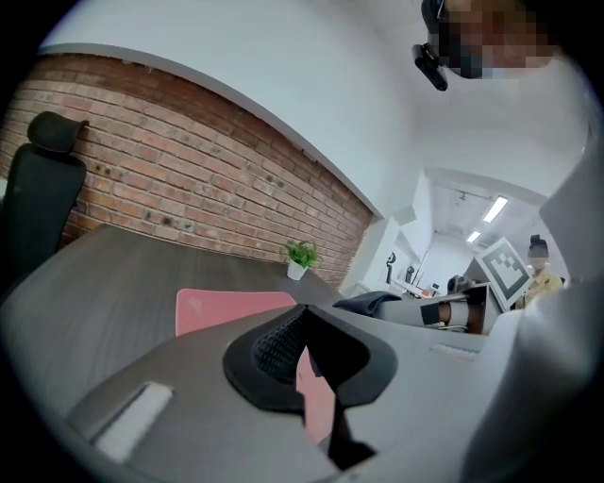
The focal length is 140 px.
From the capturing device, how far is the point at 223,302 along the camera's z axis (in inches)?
14.31

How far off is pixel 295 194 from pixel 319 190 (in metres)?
0.18

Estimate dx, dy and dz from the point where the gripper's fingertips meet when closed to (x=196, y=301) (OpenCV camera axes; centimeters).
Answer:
(-29.6, 12.3, 20.2)

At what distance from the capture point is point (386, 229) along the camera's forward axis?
129.0 cm

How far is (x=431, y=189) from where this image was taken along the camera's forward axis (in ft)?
7.92

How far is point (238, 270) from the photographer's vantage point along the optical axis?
1.926 feet

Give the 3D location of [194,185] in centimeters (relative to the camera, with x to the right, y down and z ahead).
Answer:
(-46.7, -22.1, 50.6)

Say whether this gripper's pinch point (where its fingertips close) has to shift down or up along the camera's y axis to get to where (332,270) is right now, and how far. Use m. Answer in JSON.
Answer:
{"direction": "down", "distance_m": 0.260}

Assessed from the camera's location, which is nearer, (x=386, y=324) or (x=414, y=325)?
(x=386, y=324)

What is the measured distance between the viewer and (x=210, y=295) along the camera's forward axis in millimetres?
362

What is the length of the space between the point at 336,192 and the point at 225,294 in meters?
0.93

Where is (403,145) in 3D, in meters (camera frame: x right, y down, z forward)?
(1.061, -0.965, 1.171)

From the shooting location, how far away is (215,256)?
60.5cm

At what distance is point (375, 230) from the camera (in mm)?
1366

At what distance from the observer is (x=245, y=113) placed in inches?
20.19

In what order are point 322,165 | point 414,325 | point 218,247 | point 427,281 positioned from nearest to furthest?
point 414,325
point 218,247
point 322,165
point 427,281

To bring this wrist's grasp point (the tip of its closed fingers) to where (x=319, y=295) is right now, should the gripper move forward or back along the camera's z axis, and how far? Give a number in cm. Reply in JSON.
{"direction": "forward", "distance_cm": 56.5}

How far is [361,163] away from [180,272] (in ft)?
3.72

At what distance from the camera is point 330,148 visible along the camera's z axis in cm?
69.2

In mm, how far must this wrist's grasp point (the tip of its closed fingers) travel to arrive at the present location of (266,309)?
384

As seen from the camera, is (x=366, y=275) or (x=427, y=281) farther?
(x=427, y=281)

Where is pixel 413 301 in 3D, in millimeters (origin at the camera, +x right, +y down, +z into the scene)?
(117, 69, 121)

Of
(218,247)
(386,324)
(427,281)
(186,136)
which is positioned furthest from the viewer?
(427,281)

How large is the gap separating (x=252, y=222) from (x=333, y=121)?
27.84 inches

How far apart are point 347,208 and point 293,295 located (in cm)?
84.4

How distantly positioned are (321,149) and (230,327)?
787mm
